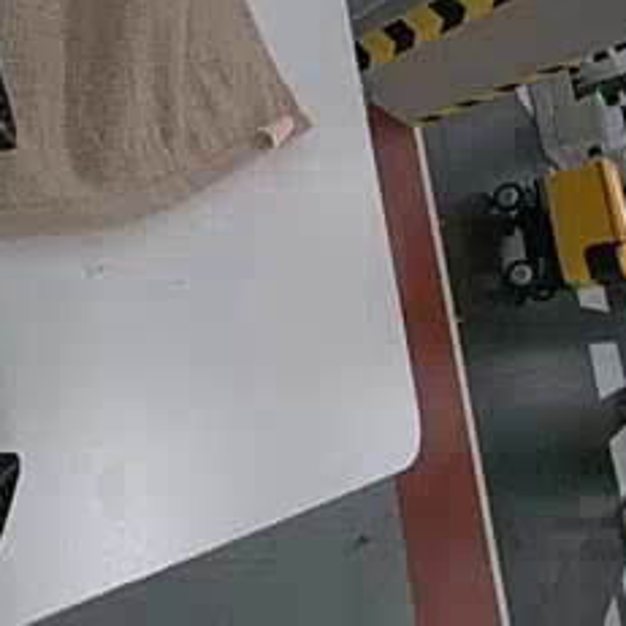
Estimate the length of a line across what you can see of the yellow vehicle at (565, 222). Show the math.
True span: about 75.2 cm
Edges: (556, 172), (577, 289)
Apparent span = sqrt((577 - 556)^2 + (289 - 172)^2) = 119 px
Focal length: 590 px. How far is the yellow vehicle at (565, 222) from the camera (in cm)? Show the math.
Distance = focal length * true span / apparent span = 590 * 75.2 / 119 = 372.8 cm
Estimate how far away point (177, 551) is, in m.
0.275
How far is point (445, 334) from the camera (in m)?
2.865
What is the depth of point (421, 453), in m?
2.374
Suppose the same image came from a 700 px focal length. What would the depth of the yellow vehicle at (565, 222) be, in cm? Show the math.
Distance = focal length * true span / apparent span = 700 * 75.2 / 119 = 442.4 cm
